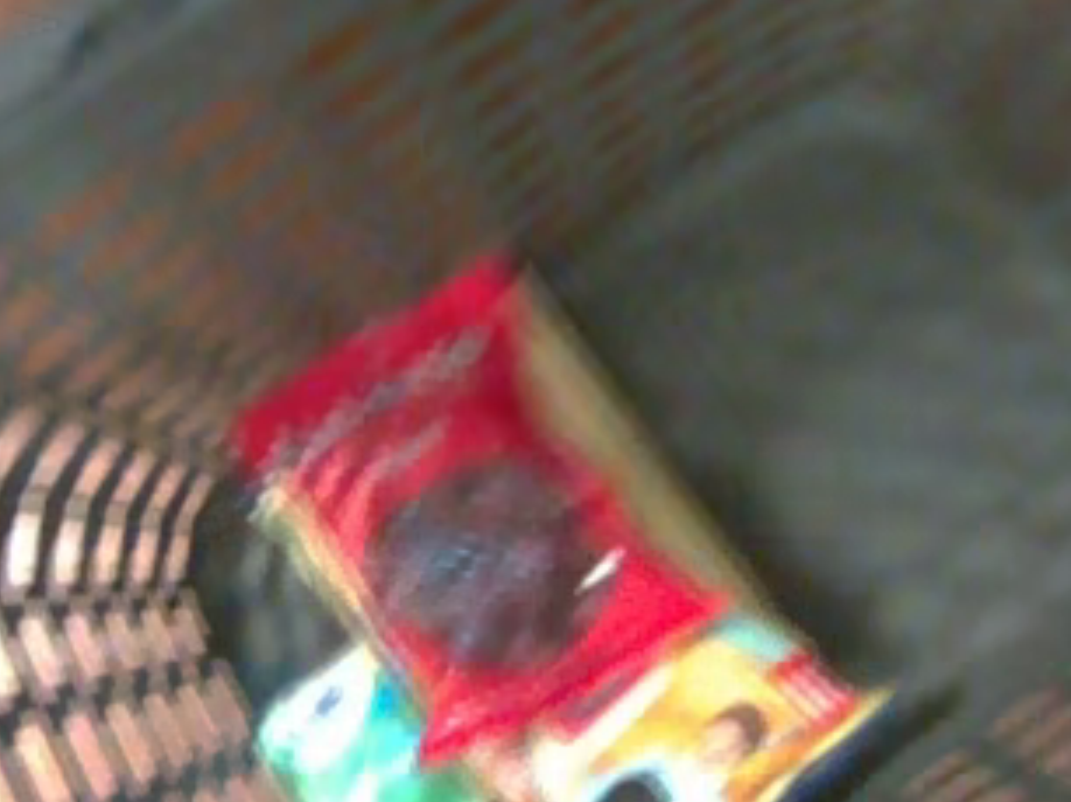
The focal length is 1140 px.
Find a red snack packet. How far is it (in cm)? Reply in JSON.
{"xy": [526, 604], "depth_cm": 37.8}
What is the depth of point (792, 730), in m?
0.36
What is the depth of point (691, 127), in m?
0.41
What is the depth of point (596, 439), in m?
0.43
